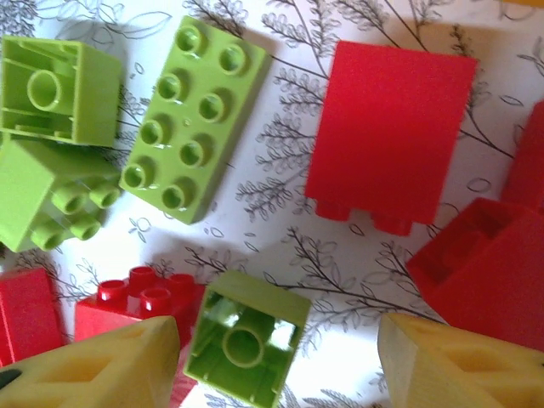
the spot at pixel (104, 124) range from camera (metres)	0.12
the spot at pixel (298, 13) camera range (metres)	0.11
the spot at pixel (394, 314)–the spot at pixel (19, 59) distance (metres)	0.15
